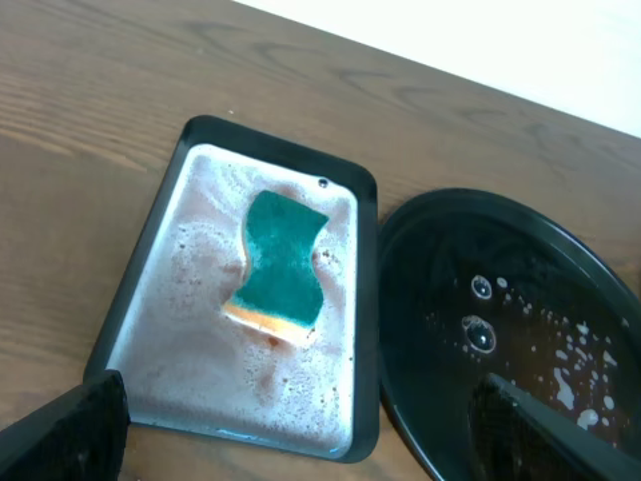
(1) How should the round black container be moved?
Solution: Keep it level to avoid spilling
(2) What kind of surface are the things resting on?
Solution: A brown wooden surface
(3) How far is it from the fingertips to the green sponge seen at <285, 258>, in meters? Use a full sentence.
Solution: The straight-line distance between the gripper tips and the green sponge seen at <285, 258> is 0.253 metres.
(4) Does reaching the grey rectangular dark-rimmed tray seen at <156, 349> mean moving the hand left or right? Use a full sentence.
Solution: Aligning the TCP with the grey rectangular dark-rimmed tray seen at <156, 349> requires a shift to the left.
(5) Would the hand remain short of the grey rectangular dark-rimmed tray seen at <156, 349> following a 0.07 metres forward move along its axis?
Solution: Yes.
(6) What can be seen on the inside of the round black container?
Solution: Bubbles and patches of foam
